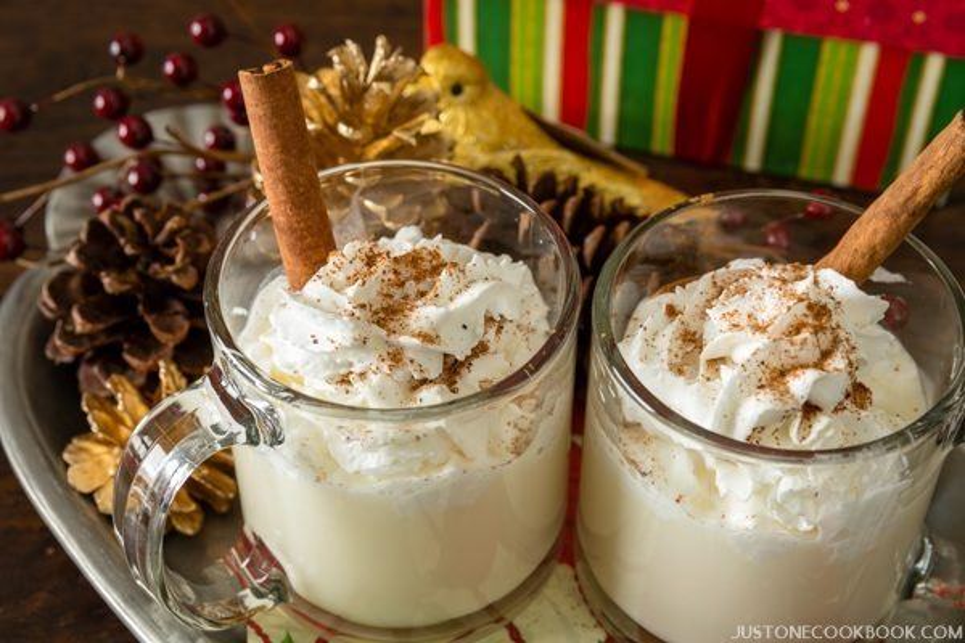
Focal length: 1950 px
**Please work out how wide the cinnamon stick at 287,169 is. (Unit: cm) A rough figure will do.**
1 cm wide.

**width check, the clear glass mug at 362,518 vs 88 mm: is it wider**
yes

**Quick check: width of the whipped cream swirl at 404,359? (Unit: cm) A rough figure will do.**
Best guess: 7 cm.

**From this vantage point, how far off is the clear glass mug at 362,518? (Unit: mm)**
It's about 403 mm away.

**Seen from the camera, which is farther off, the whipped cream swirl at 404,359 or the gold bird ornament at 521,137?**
The gold bird ornament is more distant.

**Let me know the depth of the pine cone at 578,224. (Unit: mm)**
493 mm or so.

